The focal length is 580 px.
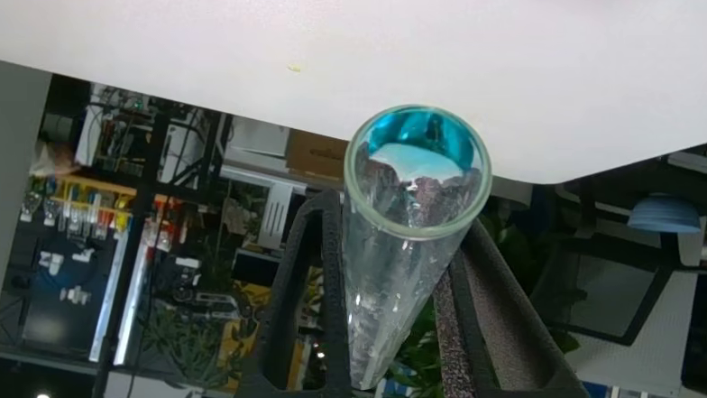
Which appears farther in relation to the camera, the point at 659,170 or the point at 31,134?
the point at 659,170

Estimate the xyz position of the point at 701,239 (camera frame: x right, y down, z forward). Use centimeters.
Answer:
(126.1, 14.9, 212.7)

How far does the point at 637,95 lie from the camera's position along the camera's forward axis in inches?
10.79

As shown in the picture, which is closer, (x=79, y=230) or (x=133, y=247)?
(x=133, y=247)

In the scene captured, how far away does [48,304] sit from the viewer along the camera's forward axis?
3.890m

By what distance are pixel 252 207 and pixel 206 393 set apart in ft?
5.573

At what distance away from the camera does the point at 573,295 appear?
2.343 metres

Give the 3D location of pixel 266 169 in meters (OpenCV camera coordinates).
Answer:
(-0.413, -0.138, 2.753)

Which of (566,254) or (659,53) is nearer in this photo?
(659,53)

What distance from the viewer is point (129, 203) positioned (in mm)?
2127

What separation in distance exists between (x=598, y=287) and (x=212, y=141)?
1645 mm

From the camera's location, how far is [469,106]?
1.122 ft

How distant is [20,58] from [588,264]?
7.261 ft

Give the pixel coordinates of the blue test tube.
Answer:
(409, 208)

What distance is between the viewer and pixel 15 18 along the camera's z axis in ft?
1.178

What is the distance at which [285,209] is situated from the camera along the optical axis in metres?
2.935

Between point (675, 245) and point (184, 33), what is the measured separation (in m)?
2.287

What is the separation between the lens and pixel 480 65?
0.280m
